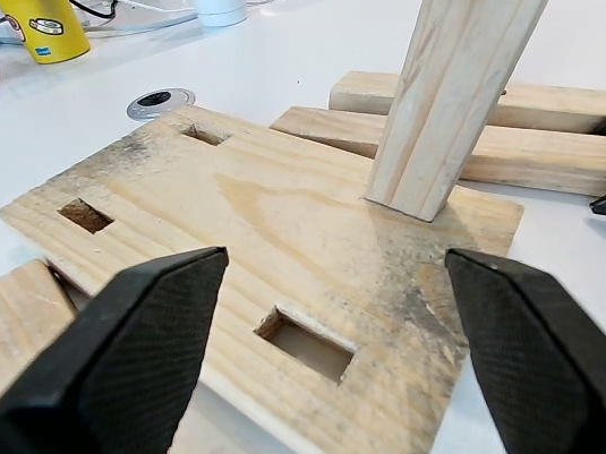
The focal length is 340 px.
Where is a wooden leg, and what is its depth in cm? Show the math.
Location: (477, 19)
Edge pixels: (412, 39), (504, 84)
Apparent span = √((504 − 412)² + (84 − 39)²) = 102 px
True span ≈ 3.6 cm
Depth = focal length × true span ÷ apparent span = 340 × 3.6 ÷ 102 = 12.0 cm
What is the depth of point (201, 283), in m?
0.083
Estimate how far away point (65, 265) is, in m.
0.152
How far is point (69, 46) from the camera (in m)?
0.428
